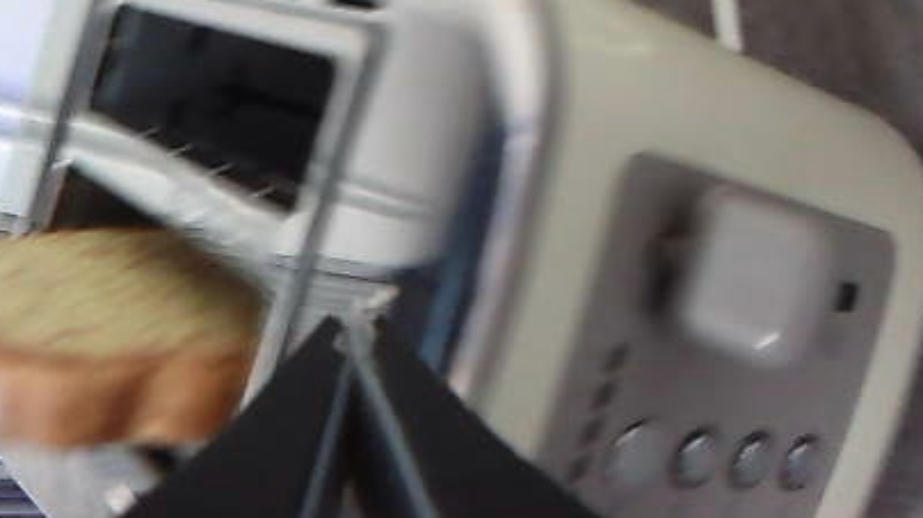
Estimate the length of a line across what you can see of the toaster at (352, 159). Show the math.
True size ≈ 29.6 cm
Opposite edges: (43, 48), (915, 363)
Size in the image = √((915 - 43)² + (363 - 48)²) = 927 px
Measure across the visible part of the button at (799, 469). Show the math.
True size ≈ 1.3 cm
Opposite edges: (793, 489), (810, 437)
Size in the image = √((810 - 793)² + (489 - 437)²) = 55 px
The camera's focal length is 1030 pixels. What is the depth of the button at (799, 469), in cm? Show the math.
Depth = focal length · true size / size in the image = 1030 · 1.3 / 55 = 24.3 cm
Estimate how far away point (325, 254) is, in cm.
21.3
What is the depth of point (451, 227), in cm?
18.7
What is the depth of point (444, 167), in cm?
19.1
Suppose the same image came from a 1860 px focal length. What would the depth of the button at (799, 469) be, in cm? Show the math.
Depth = focal length · true size / size in the image = 1860 · 1.3 / 55 = 44.0 cm
